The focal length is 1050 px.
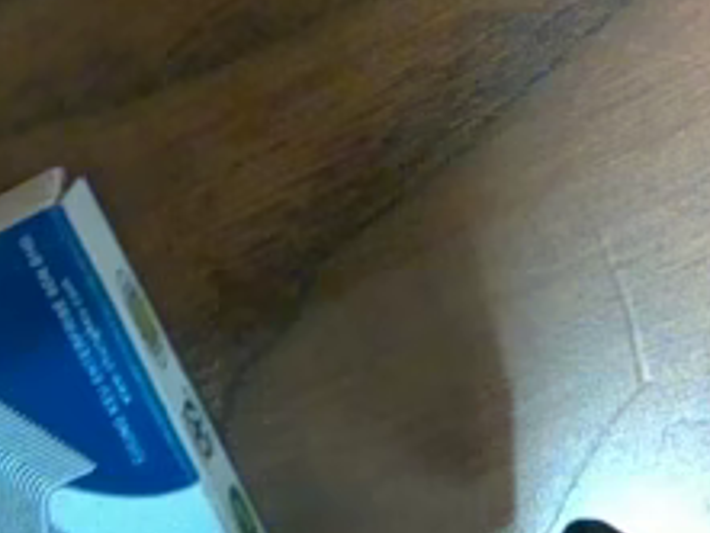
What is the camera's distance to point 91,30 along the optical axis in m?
0.097

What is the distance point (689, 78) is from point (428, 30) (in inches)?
0.98

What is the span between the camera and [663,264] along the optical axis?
0.109 m

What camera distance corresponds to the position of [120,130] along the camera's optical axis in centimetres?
9.9

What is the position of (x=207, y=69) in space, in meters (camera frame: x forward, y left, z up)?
(0.099, 0.014, 0.019)

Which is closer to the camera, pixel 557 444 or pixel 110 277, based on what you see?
pixel 110 277

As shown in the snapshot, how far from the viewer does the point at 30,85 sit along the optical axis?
97 mm

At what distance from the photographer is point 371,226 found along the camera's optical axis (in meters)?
0.104

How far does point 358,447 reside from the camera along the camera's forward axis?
109 millimetres

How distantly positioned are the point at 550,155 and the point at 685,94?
14mm

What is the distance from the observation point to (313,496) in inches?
4.30

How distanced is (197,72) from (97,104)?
0.033ft

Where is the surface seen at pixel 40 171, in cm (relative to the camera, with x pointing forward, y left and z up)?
(9.9, 3.1, 0.9)

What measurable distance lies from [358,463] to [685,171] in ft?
0.140

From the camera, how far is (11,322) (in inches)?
3.33

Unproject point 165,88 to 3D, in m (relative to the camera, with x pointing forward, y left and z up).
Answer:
(0.099, 0.018, 0.017)

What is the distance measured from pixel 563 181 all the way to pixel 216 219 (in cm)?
3.4

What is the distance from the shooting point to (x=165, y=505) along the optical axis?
0.090 metres
